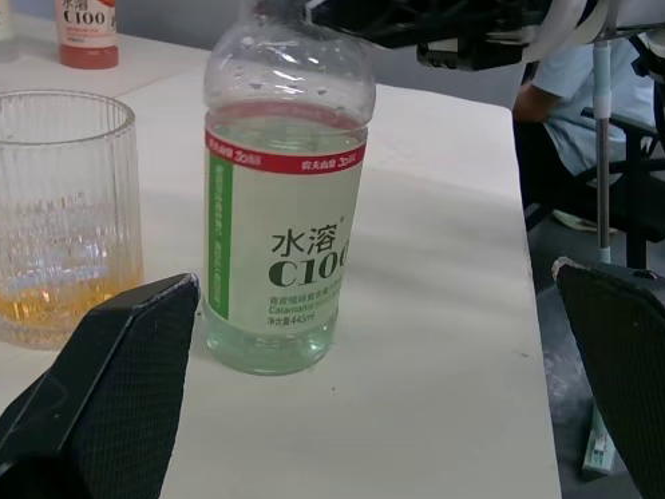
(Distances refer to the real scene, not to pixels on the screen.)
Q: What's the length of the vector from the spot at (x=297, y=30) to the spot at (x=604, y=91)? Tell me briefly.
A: ~102.3 cm
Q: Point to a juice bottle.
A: (x=281, y=222)
